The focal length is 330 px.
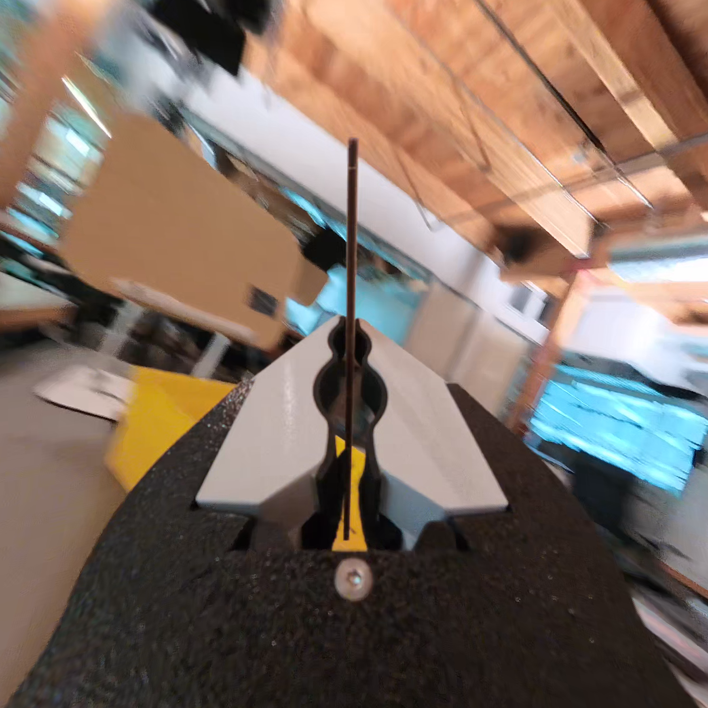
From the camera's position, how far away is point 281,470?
70mm

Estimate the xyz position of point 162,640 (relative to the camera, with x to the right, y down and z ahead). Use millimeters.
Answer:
(-26, 38, 43)

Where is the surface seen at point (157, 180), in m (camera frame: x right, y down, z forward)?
(-0.263, -0.232, 0.430)

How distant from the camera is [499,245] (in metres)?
4.80

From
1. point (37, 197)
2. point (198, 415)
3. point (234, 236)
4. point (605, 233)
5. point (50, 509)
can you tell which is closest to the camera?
point (50, 509)

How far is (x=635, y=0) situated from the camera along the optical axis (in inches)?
72.35

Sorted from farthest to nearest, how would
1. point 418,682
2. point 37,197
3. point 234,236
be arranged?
point 37,197
point 234,236
point 418,682

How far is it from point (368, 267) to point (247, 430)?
4477 millimetres

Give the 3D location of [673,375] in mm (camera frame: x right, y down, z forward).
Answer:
(4565, 304, 4722)

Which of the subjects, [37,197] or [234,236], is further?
[37,197]

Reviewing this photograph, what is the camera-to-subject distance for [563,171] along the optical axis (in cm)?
327.4

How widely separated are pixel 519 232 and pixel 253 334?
4.86m

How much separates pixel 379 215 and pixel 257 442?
451.1 centimetres

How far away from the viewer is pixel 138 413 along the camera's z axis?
31.2 cm

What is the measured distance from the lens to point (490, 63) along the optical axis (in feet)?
8.54

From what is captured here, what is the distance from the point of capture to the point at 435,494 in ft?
0.22

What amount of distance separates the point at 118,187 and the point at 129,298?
0.13 m

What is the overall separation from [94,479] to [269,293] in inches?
15.20

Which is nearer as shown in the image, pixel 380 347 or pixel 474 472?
pixel 474 472

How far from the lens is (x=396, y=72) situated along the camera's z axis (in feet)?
8.76

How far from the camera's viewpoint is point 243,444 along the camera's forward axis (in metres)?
0.08

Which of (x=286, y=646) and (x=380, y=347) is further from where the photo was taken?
(x=380, y=347)

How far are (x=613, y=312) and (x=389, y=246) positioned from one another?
3402mm
